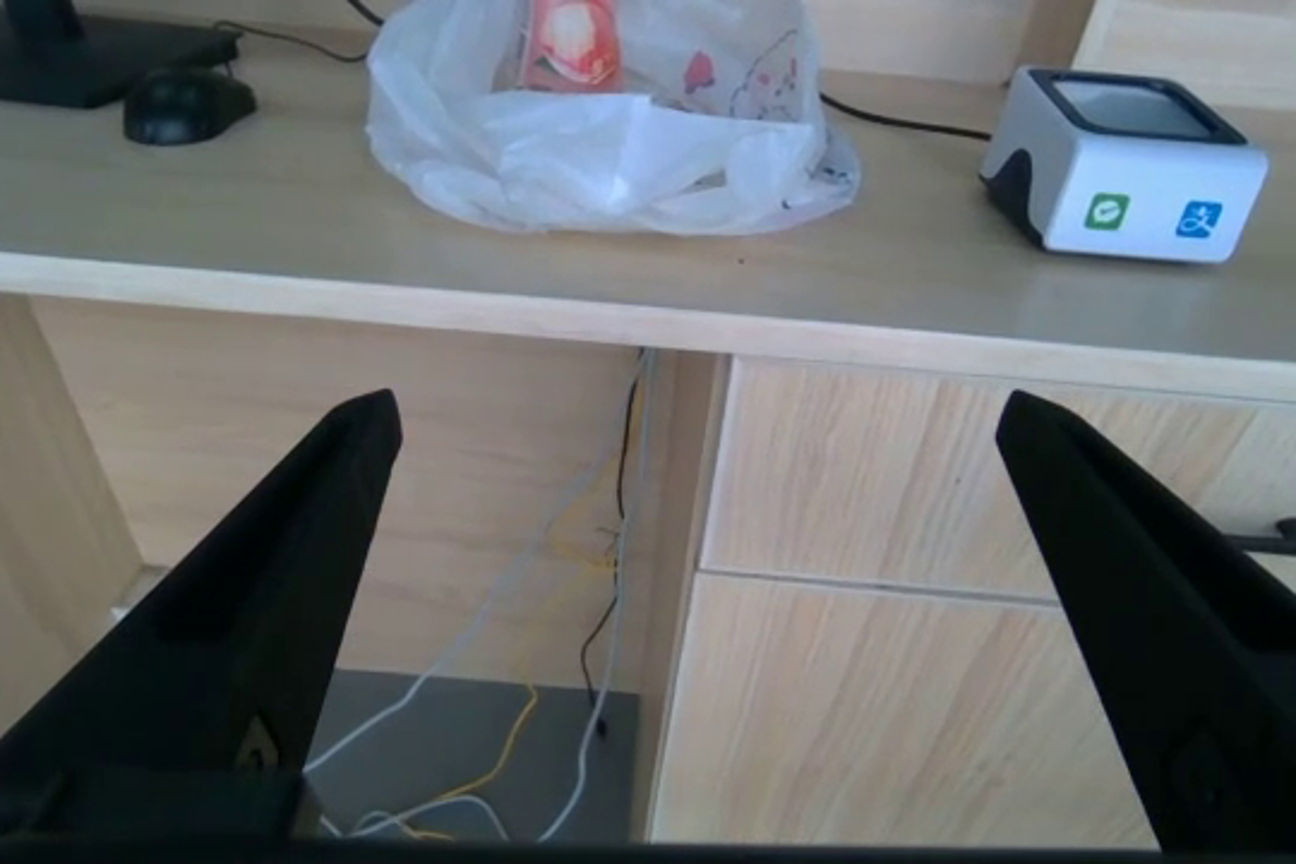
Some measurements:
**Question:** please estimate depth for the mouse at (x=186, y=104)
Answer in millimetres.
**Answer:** 430 mm

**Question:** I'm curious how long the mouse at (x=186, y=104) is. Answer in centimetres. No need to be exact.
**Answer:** 7 cm

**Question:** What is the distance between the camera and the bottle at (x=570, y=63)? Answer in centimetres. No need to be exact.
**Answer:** 43 cm

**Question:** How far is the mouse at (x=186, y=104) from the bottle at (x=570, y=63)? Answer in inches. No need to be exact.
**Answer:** 8 in

